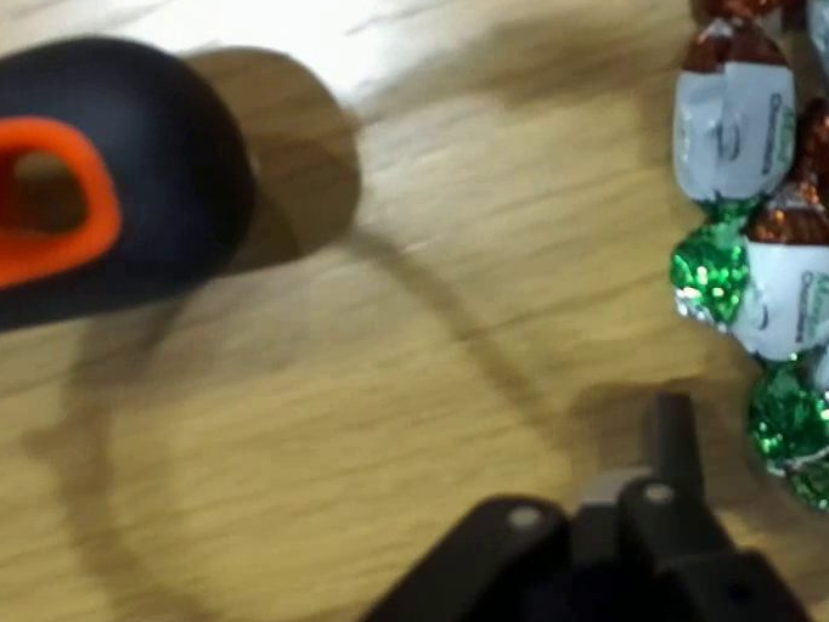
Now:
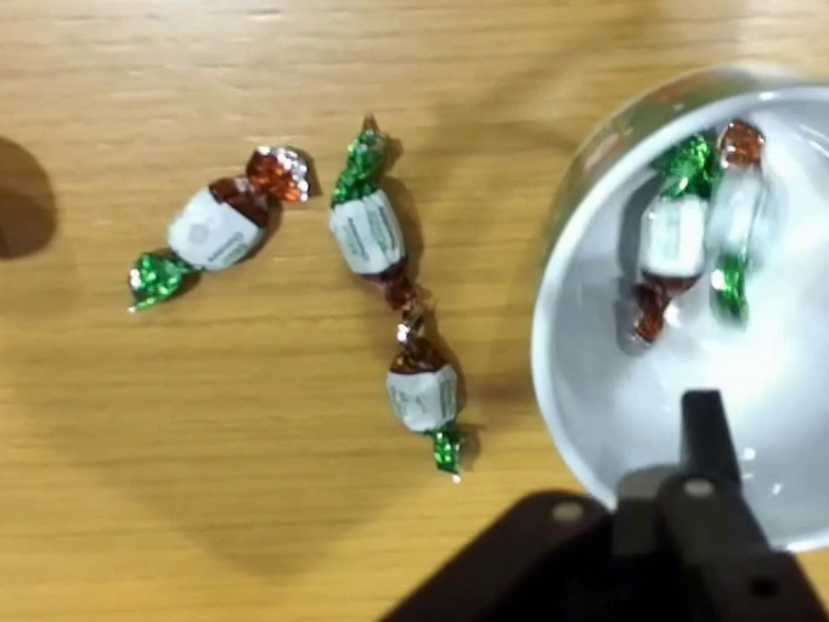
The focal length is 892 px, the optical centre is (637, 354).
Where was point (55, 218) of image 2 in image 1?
[357, 169]
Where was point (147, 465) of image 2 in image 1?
hidden
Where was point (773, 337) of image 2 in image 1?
out of view
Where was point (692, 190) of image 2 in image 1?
out of view
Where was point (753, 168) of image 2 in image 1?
out of view
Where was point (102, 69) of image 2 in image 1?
out of view
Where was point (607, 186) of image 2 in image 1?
out of view
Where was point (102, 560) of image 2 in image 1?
out of view
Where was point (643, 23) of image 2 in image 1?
out of view
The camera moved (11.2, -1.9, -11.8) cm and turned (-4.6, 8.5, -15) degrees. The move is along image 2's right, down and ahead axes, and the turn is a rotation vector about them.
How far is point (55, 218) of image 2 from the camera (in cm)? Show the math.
In image 1: (357, 169)
Lens distortion: small
With the camera's turn undone = (357, 169) rotated by (4.6, -8.5, 15) degrees = (270, -10)
Disparity in y = -10 − 218 = -228 px
Pixels from centre = -10 − 354 = -364 px
Depth = (focal length × move down − pixels from centre × move ahead) ÷ disparity = (892 × (-1.9) − (-364) × (-11.8)) ÷ (-228) = (-1694.8 − 4295.2) ÷ (-228) = -5990 ÷ (-228) = 26.3 cm
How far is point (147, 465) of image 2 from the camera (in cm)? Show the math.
In image 1: hidden, so can't triangulate
Estimated depth ≈ 29.9 cm
